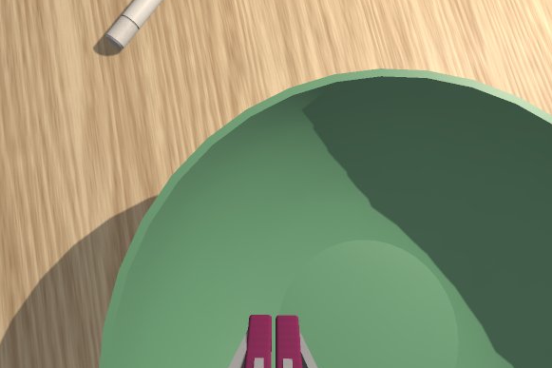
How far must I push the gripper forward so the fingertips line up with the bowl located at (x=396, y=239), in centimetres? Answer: Roughly 9.2 centimetres
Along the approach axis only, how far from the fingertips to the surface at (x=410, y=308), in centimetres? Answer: Roughly 8.0 centimetres
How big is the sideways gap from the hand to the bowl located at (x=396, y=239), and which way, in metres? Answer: 0.056 metres to the right
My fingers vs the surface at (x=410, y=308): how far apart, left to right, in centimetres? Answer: 6.1 centimetres to the right
